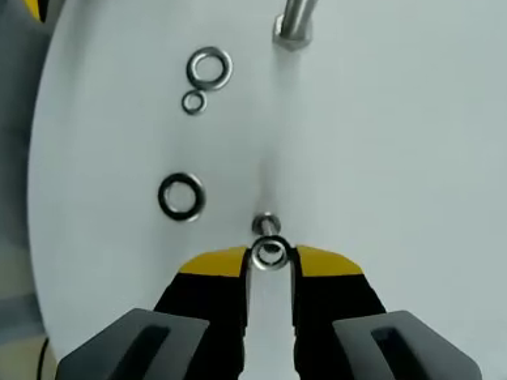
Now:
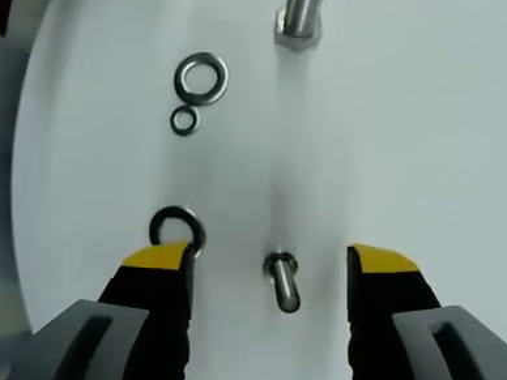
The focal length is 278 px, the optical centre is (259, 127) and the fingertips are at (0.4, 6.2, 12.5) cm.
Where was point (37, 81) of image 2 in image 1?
[59, 61]
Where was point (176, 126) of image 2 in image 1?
[186, 107]
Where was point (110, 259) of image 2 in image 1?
[121, 222]
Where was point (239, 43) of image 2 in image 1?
[242, 40]
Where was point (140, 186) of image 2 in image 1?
[152, 155]
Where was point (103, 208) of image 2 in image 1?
[118, 174]
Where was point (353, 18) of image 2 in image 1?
[340, 24]
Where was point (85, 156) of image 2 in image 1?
[103, 128]
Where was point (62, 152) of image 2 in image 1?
[81, 124]
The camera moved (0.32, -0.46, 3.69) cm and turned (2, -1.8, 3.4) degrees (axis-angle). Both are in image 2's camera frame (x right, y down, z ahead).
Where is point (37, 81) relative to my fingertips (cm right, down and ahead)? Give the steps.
Match in image 1: (59, 61)
Lens distortion: too large to triangulate
Depth by eye ≈ 17.7 cm
Right of the camera ≈ -18.8 cm
Down from the camera ≈ -3.9 cm
Offset = (right, down, depth) − fingertips = (-18.8, -3.9, 17.7) − (0.4, 6.2, 12.5) = (-19.2, -10.1, 5.2) cm
Between the fingers? no
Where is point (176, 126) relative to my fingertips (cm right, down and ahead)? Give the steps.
Match in image 1: (186, 107)
Lens distortion: small
Without the rotation = (186, 107) rotated by (-2, 1.8, -3.4) degrees = (195, 121)
Disparity in x = 195 − 176 = 19 px
Pixels from centre = 195 − 259 = -64 px
Depth = (focal length × move right − pixels from centre × move ahead) / disparity = (278 × 0.32 − (-64) × 3.69) / 19 = (88.96 − (-236.16)) / 19 = 325.12 / 19 = 17.1 cm
Right of the camera ≈ -5.3 cm
Down from the camera ≈ 0.0 cm
Offset = (right, down, depth) − fingertips = (-5.3, 0.0, 17.1) − (0.4, 6.2, 12.5) = (-5.7, -6.2, 4.6) cm
Between the fingers? no
